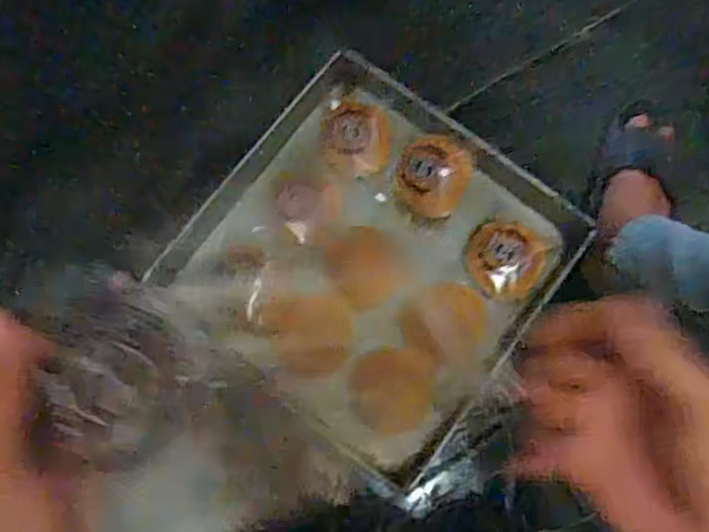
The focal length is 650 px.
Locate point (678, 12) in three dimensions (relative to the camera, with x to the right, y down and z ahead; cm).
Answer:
(40.5, -31.6, 79.8)

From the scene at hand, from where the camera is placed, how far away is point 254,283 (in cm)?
84.6

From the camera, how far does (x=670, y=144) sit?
0.823 meters

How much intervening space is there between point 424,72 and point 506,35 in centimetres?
12.0

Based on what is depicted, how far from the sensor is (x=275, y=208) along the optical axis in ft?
2.864

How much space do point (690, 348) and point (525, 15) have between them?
2.254 feet

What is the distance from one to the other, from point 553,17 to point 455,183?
25.2cm

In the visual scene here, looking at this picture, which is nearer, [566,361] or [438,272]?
[566,361]

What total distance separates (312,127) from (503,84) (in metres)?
0.267

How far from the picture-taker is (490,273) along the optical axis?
848mm

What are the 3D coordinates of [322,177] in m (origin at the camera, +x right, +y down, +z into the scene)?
(-0.043, -0.121, 0.884)

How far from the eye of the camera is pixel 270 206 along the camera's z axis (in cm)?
87.2

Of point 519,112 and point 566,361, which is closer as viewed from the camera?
point 566,361

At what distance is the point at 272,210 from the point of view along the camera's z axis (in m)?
0.872

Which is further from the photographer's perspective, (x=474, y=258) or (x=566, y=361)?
(x=474, y=258)

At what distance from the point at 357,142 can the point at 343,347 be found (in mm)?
279

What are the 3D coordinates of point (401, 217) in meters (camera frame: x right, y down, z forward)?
(0.065, -0.066, 0.880)

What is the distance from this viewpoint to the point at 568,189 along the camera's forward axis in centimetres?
86.1

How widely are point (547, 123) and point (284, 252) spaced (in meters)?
0.394

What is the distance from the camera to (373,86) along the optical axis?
885 millimetres

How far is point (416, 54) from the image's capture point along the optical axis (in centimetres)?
87.9
